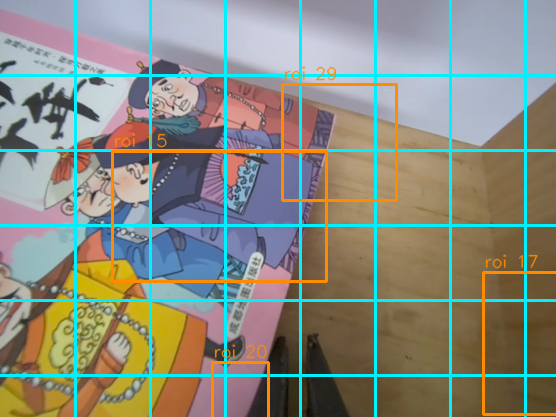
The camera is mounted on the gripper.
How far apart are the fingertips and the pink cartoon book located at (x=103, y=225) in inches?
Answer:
Approximately 3.4 inches.
